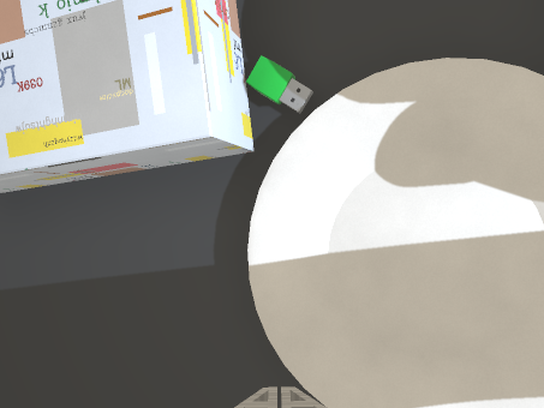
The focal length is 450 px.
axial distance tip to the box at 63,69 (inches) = 4.0
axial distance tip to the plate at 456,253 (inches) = 3.6
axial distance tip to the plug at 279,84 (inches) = 4.9
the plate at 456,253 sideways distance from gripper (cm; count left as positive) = -8.3
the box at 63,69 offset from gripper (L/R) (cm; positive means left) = 9.4
